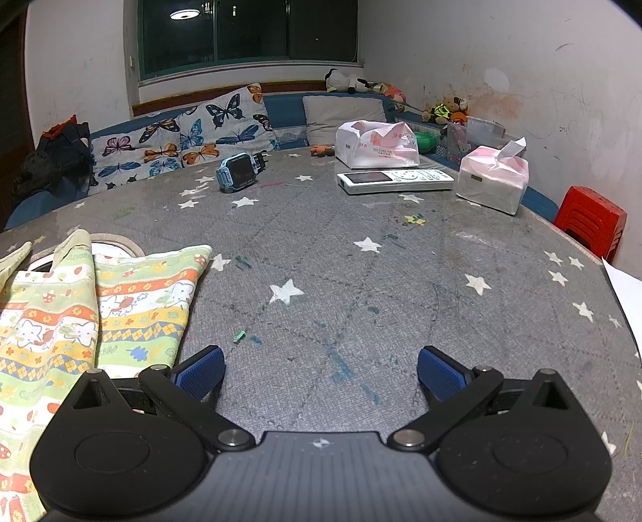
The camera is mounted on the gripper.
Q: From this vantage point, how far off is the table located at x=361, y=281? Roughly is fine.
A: 21 centimeters
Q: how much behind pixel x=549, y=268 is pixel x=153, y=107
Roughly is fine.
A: 138 centimeters
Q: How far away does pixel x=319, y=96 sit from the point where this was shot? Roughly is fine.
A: 173 centimeters
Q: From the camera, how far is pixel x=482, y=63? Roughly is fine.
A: 129 centimeters
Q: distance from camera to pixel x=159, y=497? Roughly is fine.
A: 3 centimeters
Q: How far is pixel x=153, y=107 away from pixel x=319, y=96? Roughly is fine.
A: 117 centimeters
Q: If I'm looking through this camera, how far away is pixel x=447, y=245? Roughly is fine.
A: 25 centimeters
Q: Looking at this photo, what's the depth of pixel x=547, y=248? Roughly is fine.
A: 25 centimeters
